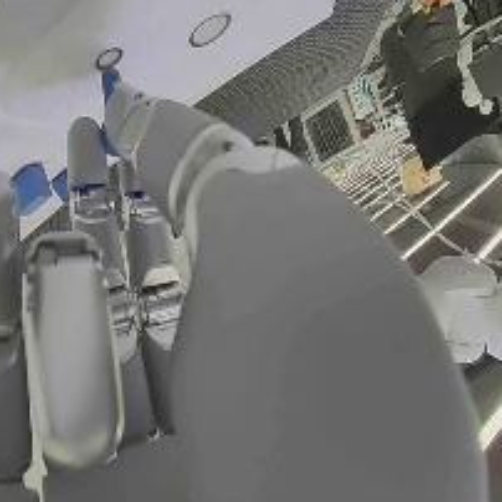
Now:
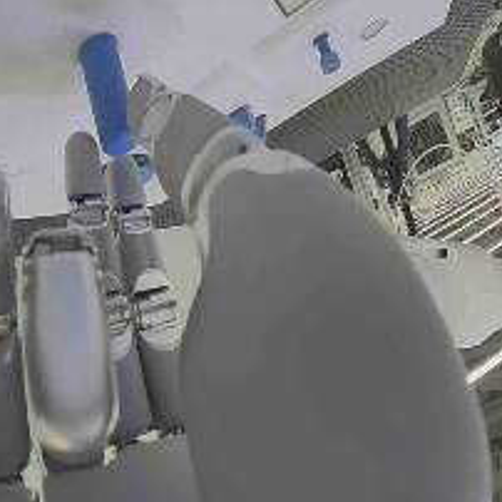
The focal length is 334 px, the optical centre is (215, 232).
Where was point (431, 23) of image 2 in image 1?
[315, 19]
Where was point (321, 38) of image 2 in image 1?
[111, 57]
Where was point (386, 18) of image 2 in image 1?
[232, 11]
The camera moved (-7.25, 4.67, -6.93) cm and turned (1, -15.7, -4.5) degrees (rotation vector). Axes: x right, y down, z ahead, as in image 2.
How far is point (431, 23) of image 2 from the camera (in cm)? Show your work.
In image 1: (315, 19)
Lens distortion: too large to triangulate
Estimated depth ~ 24.4 cm
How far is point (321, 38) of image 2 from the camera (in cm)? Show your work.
In image 1: (111, 57)
Lens distortion: too large to triangulate
Estimated depth ~ 20.0 cm
